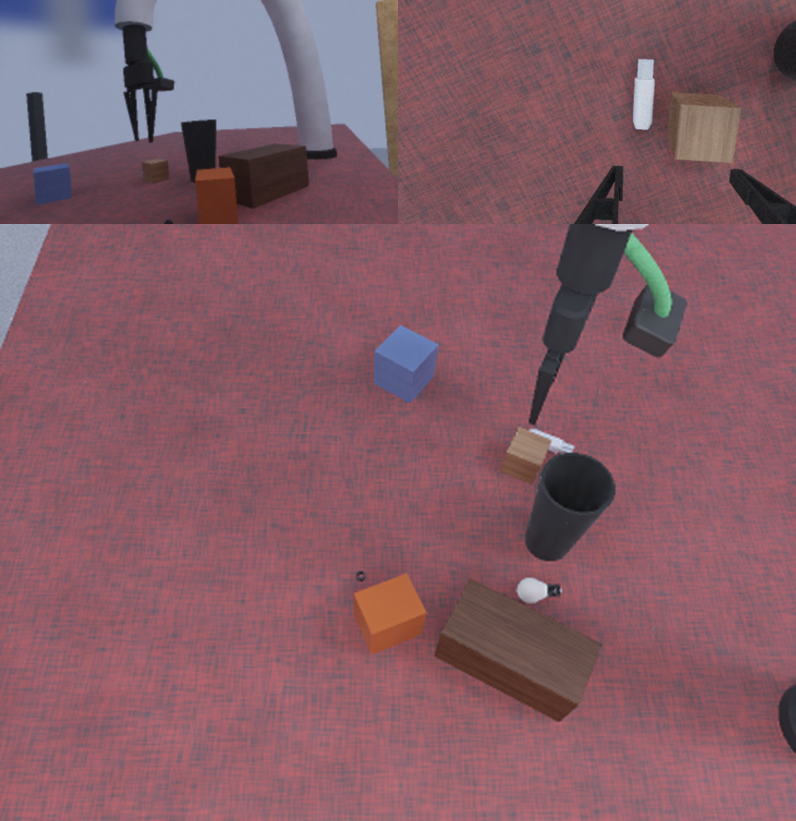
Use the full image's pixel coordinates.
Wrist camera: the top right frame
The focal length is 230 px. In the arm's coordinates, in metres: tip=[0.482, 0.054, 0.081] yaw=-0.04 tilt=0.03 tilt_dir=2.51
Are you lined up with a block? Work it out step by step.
Block: at (703, 127)
Going straight down, the gripper lands at: (657, 122)
Offset right in the picture ≈ 0.025 m
Offset up in the picture ≈ 0.011 m, after correcting for the viewing angle (in raw pixels, the point is below the landing spot)
Picture right, in the arm's axes = (cos(yaw), sin(yaw)) = (cos(-0.04), sin(-0.04)) = (0.999, -0.040)
Picture up, in the arm's axes = (-sin(yaw), cos(yaw)) = (0.040, 0.999)
Move = offset right × picture right + offset up × picture up = 0.025 × (0.999, -0.040) + 0.011 × (0.040, 0.999) = (0.025, 0.010) m
Goal = tip + move = (0.482, 0.054) + (0.025, 0.010) = (0.507, 0.064) m
Length of the move = √(0.025² + 0.010²) = 0.027 m
Lined up (within 0.02 m)? 0.027 ≥ 0.02, so no
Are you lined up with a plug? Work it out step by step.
Plug: at (643, 95)
Going straight down, the gripper lands at: (657, 122)
Offset right in the picture ≈ -0.014 m
Offset up in the picture ≈ 0.025 m
Picture right, in the arm's axes = (cos(yaw), sin(yaw)) = (cos(-0.04), sin(-0.04)) = (0.999, -0.040)
Picture up, in the arm's axes = (-sin(yaw), cos(yaw)) = (0.040, 0.999)
Move = offset right × picture right + offset up × picture up = -0.014 × (0.999, -0.040) + 0.025 × (0.040, 0.999) = (-0.013, 0.026) m
Goal = tip + move = (0.482, 0.054) + (-0.013, 0.026) = (0.469, 0.080) m
Length of the move = √((-0.013)² + 0.026²) = 0.029 m
Lined up (within 0.02 m)? 0.029 ≥ 0.02, so no
